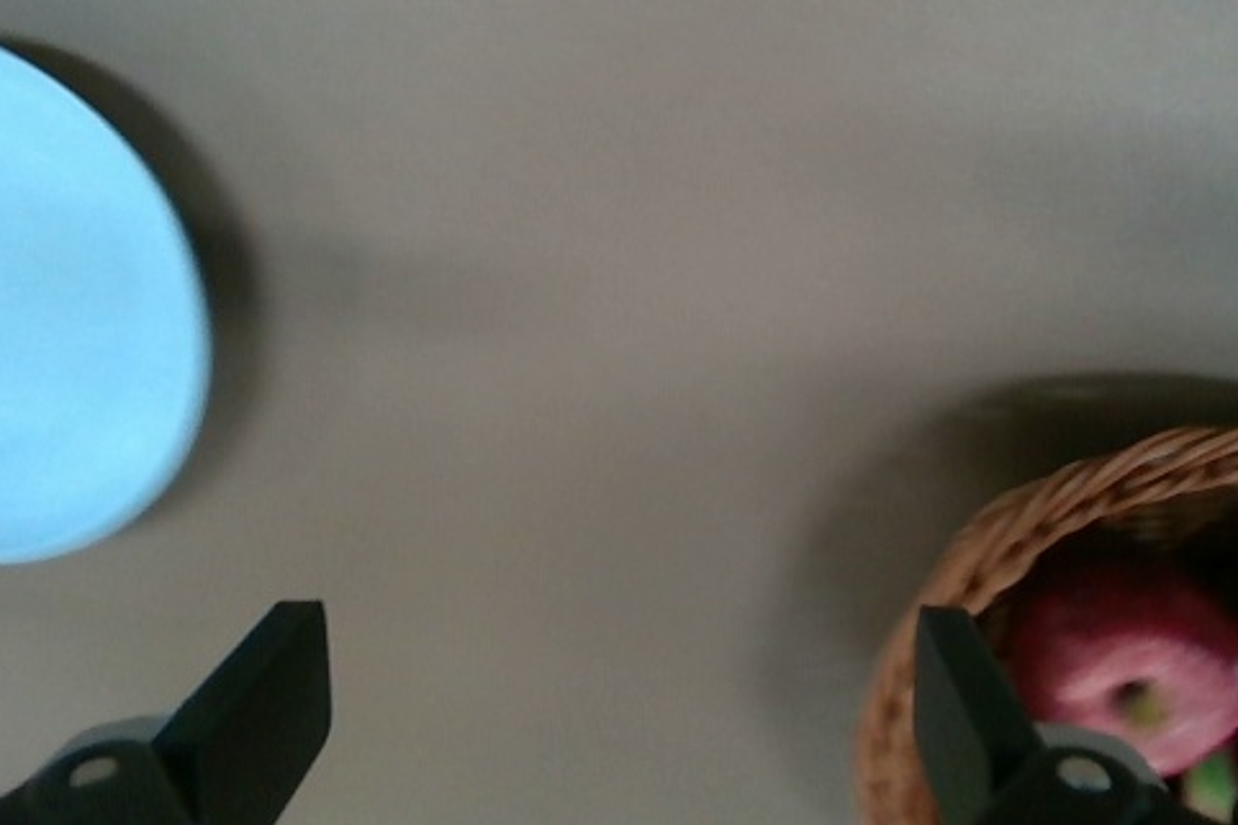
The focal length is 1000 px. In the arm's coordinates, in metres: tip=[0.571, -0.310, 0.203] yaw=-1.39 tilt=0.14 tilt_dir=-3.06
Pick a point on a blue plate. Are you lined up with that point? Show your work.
Blue plate: pixel (8, 304)
Where the gripper would land: (663, 327)
Error right in the picture ~ -0.244 m
Error up in the picture ~ 0.012 m
Picture right, in the arm's axes = (cos(yaw), sin(yaw)) = (cos(-1.39), sin(-1.39)) = (0.180, -0.984)
Picture up, in the arm's axes = (-sin(yaw), cos(yaw)) = (0.984, 0.180)
Move = error right * picture right + error up * picture up = -0.244 * (0.180, -0.984) + 0.012 * (0.984, 0.180) = (-0.032, 0.242) m
New position = tip + move = (0.571, -0.310) + (-0.032, 0.242) = (0.539, -0.068) m
Distance to move = sqrt((-0.032)**2 + 0.242**2) = 0.244 m
Lined up (within 0.02 m)? 0.244 >= 0.02, so no
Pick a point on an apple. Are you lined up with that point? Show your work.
Apple: pixel (1131, 661)
Where the gripper would land: (663, 327)
Error right in the picture ~ 0.142 m
Error up in the picture ~ -0.083 m
Picture right, in the arm's axes = (cos(yaw), sin(yaw)) = (cos(-1.39), sin(-1.39)) = (0.180, -0.984)
Picture up, in the arm's axes = (-sin(yaw), cos(yaw)) = (0.984, 0.180)
Move = error right * picture right + error up * picture up = 0.142 * (0.180, -0.984) + (-0.083) * (0.984, 0.180) = (-0.056, -0.155) m
New position = tip + move = (0.571, -0.310) + (-0.056, -0.155) = (0.515, -0.465) m
Distance to move = sqrt((-0.056)**2 + (-0.155)**2) = 0.165 m
Lined up (within 0.02 m)? 0.165 >= 0.02, so no
